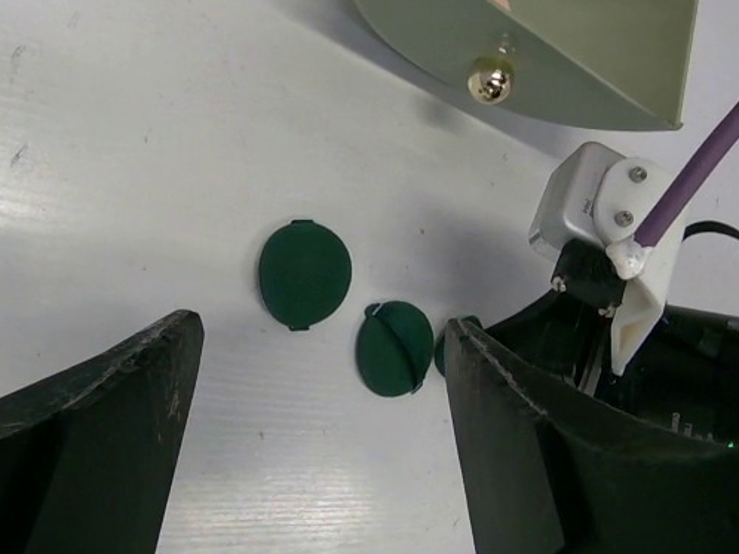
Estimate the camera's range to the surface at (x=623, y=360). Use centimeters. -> 23.6 centimeters
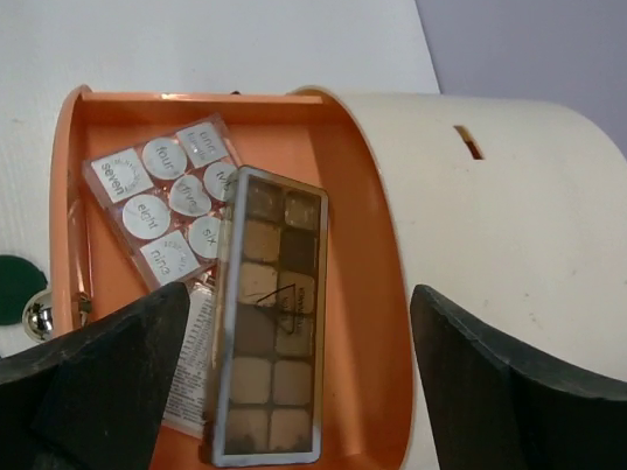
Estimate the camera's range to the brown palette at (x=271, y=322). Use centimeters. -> 19.7 centimeters
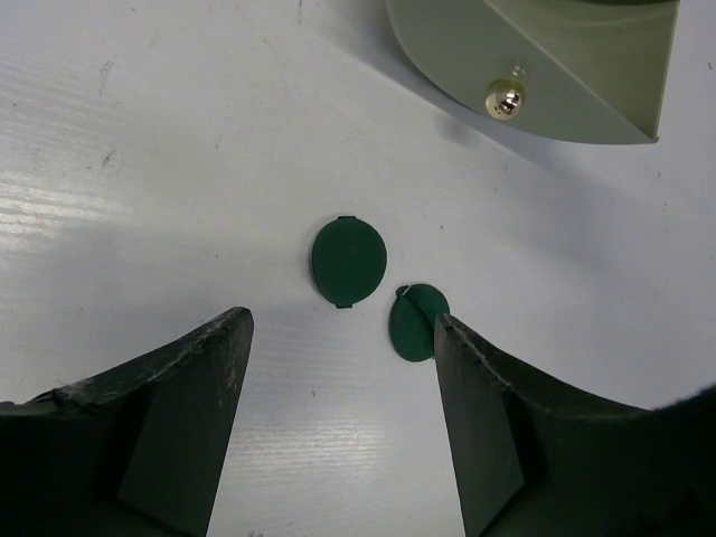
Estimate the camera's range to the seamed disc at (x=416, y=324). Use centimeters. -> 29.4 centimeters
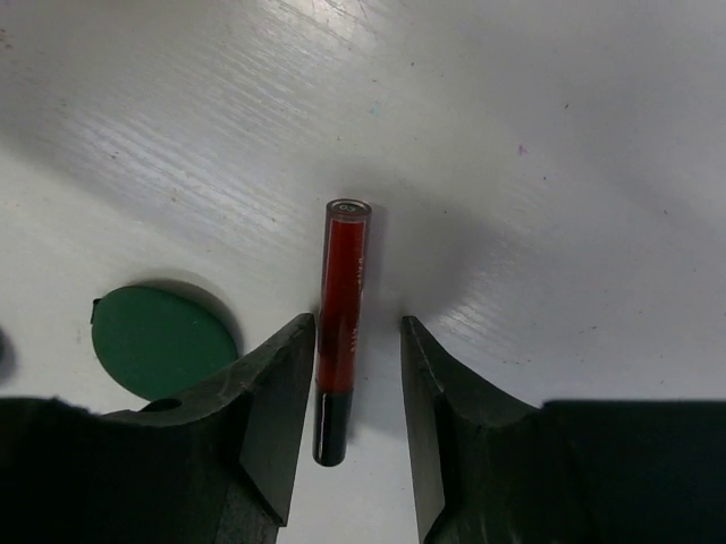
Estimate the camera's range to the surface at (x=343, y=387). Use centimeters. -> 15.1 centimeters
